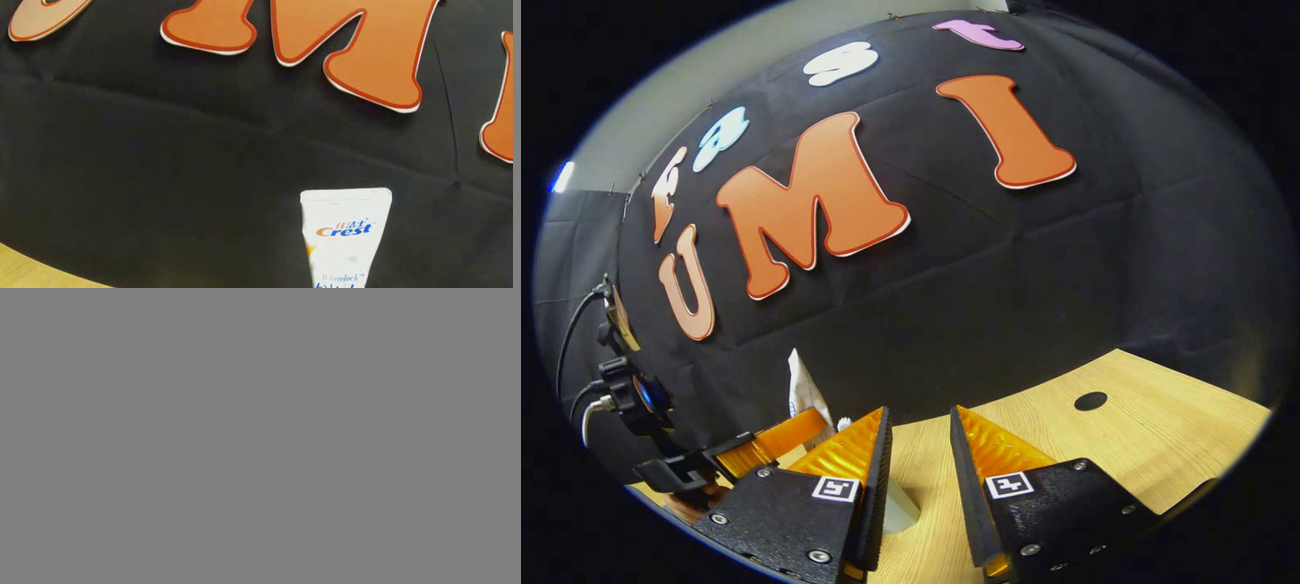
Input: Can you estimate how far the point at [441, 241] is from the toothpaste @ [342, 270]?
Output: roughly 434 millimetres
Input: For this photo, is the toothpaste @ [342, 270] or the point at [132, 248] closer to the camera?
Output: the toothpaste @ [342, 270]
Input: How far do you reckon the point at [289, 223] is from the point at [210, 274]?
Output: roughly 150 millimetres
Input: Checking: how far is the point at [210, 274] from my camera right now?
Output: roughly 366 millimetres
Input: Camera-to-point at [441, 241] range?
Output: roughly 394 millimetres
